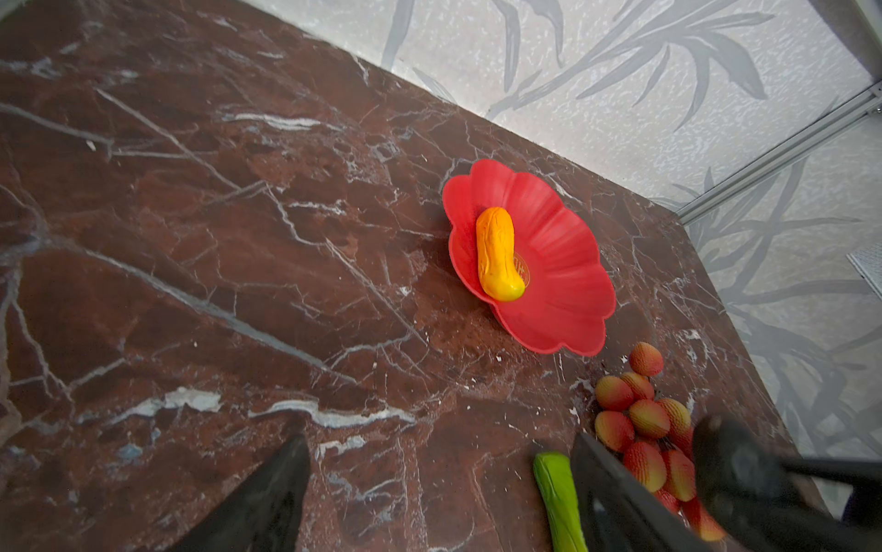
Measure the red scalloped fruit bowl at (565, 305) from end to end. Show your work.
Physical span ≈ 24.6 cm
Opposite edges: (454, 177), (604, 339)
Span in the image = √((604 - 454)² + (339 - 177)²) = 221 px
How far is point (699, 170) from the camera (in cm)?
71.9
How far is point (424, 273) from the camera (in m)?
0.344
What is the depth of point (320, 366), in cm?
25.5
